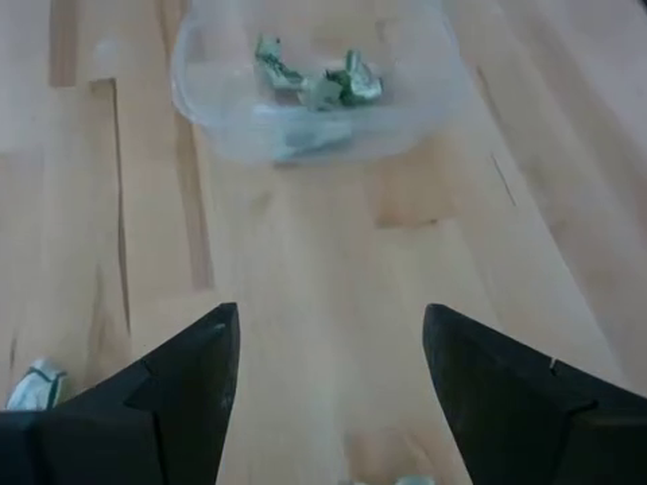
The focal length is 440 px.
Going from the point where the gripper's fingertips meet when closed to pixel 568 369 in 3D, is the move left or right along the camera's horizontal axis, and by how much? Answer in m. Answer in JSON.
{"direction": "right", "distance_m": 0.037}

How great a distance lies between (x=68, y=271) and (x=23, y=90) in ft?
0.51

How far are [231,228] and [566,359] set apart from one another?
0.636ft

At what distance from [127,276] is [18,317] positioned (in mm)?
61

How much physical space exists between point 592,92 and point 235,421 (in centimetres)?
31.9

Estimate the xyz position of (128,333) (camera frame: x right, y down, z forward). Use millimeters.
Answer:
(-103, 48, 224)

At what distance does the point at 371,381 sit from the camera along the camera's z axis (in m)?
0.22

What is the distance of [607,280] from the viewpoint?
0.830ft

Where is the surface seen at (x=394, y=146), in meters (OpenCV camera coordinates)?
(0.045, -0.062, 0.286)

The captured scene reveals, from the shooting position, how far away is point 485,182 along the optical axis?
27.9 cm

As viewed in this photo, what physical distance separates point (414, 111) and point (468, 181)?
63 mm

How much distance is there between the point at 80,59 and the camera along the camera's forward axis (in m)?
0.31

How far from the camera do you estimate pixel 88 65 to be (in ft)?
1.02

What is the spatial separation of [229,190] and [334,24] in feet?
0.56

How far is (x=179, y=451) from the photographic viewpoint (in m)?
0.06

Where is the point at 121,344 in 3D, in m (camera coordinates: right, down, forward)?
(-0.106, 0.053, 0.221)

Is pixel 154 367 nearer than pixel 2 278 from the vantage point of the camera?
Yes

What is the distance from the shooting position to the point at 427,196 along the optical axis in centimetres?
27.2

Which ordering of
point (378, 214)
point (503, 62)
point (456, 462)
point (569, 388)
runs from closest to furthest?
point (569, 388), point (456, 462), point (378, 214), point (503, 62)

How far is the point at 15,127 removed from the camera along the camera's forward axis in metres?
0.28

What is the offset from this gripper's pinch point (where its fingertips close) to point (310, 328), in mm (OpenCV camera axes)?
(-10, 25, 121)

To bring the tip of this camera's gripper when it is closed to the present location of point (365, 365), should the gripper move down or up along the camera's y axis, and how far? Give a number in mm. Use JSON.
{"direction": "down", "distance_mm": 43}

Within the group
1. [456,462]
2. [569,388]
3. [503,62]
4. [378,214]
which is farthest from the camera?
[503,62]

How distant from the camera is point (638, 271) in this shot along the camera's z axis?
25.6 cm

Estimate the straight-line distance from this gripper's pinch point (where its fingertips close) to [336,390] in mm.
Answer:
121

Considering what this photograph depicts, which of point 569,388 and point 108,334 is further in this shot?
point 108,334

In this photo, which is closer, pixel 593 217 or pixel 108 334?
pixel 108 334
